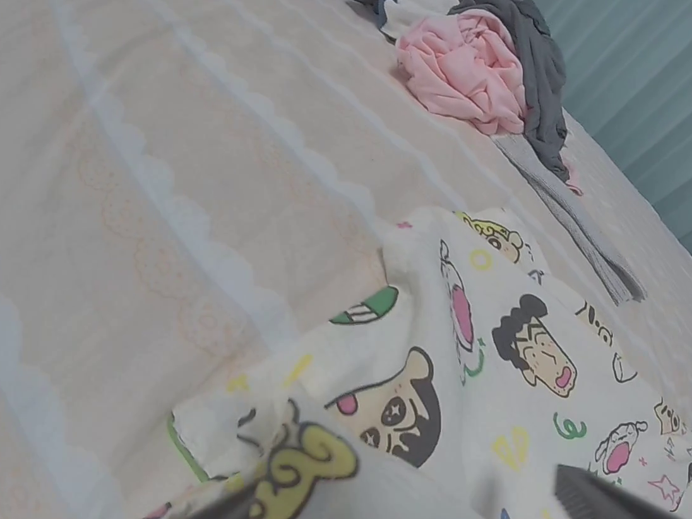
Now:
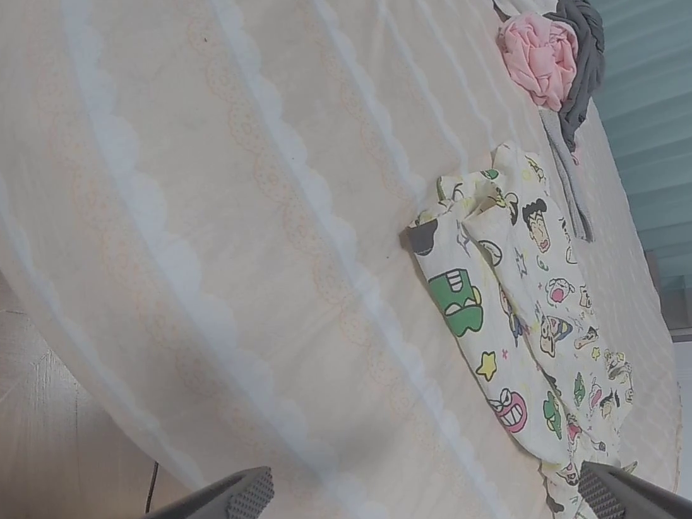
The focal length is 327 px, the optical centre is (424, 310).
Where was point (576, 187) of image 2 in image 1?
[591, 227]
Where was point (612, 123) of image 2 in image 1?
[607, 130]
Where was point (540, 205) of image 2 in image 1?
[530, 307]
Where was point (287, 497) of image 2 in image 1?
out of view
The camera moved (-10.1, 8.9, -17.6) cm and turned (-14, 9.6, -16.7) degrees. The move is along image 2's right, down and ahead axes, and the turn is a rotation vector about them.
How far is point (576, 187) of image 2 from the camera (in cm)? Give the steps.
Same point in image 1: (591, 227)
Lens distortion: too large to triangulate
Depth by eye ≈ 51.1 cm
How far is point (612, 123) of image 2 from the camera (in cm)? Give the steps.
Same point in image 1: (607, 130)
Lens distortion: too large to triangulate
Depth by eye ≈ 127.0 cm
